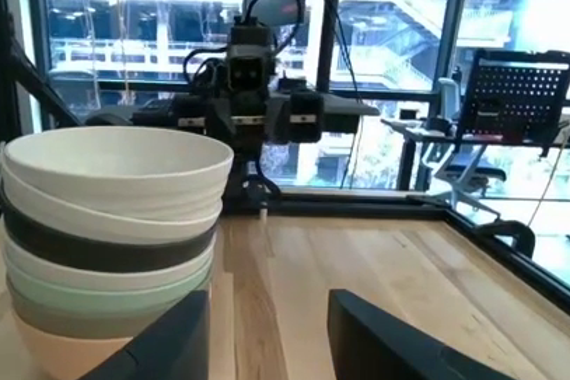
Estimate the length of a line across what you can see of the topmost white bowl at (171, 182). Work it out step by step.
True size: about 13.3 cm
Edges: (3, 160), (226, 180)
Size in the image = sqrt((226 - 3)^2 + (180 - 160)^2) = 224 px
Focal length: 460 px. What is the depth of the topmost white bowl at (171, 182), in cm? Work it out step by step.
Distance = focal length * true size / size in the image = 460 * 13.3 / 224 = 27.3 cm
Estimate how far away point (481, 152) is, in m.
3.300
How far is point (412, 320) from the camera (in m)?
0.473
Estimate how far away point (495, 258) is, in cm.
63.2
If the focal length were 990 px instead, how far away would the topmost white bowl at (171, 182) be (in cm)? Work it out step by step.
Distance = focal length * true size / size in the image = 990 * 13.3 / 224 = 58.8 cm
